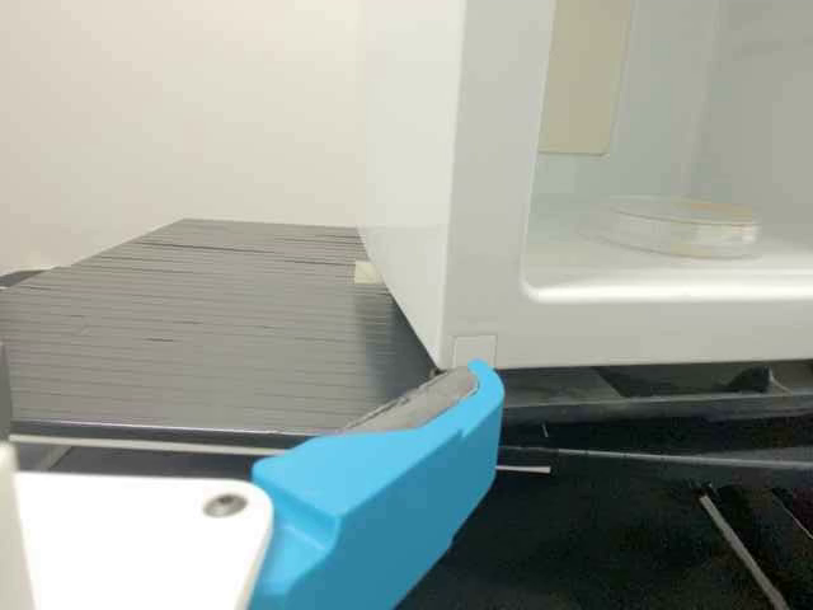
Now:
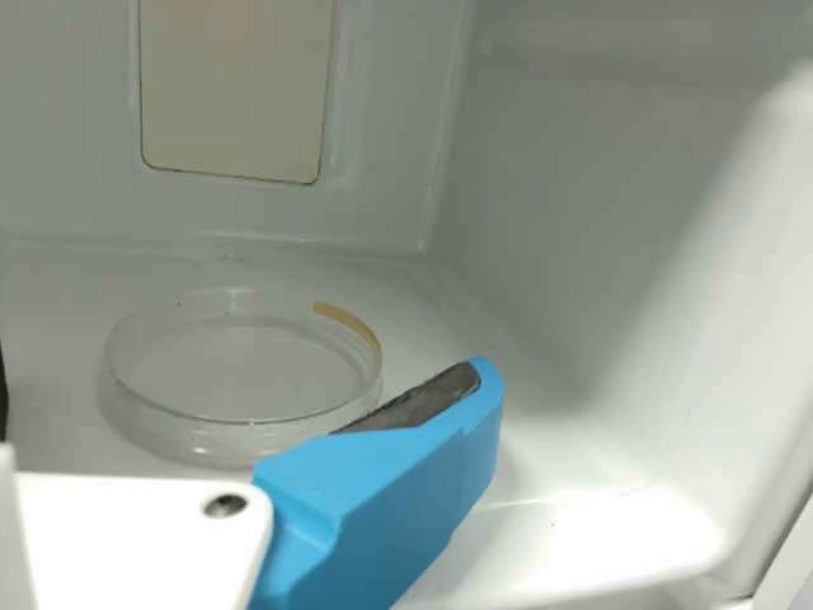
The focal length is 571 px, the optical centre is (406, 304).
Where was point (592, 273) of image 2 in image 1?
out of view
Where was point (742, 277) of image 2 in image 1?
out of view
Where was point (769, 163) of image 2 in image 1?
out of view
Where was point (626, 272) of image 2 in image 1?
out of view
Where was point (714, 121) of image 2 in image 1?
out of view
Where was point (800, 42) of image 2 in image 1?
out of view
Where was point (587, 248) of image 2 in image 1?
out of view
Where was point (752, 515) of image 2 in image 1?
out of view
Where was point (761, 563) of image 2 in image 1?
out of view
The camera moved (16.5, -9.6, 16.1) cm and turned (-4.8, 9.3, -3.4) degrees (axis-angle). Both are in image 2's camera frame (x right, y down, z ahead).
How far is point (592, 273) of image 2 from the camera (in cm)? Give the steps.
Match in image 1: out of view, so can't triangulate
Depth ≈ 24.1 cm
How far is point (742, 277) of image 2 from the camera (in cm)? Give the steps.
Match in image 1: out of view, so can't triangulate
Depth ≈ 17.5 cm
